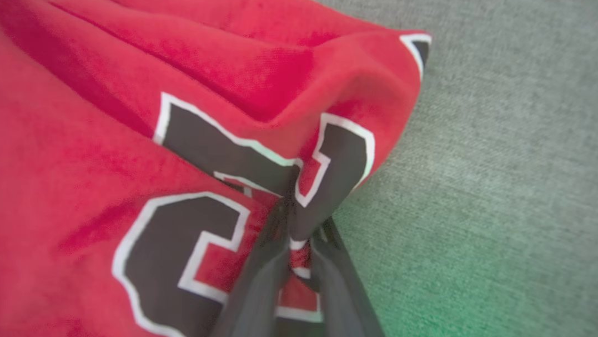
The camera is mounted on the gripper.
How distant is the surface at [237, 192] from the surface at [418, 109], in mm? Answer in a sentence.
That's roughly 63 millimeters.
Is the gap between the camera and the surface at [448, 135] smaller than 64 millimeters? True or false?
False
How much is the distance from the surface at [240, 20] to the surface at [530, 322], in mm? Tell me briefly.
approx 129 millimeters
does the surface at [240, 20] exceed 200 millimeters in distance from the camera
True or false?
False
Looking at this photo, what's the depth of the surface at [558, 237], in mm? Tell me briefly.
Approximately 79 millimeters.
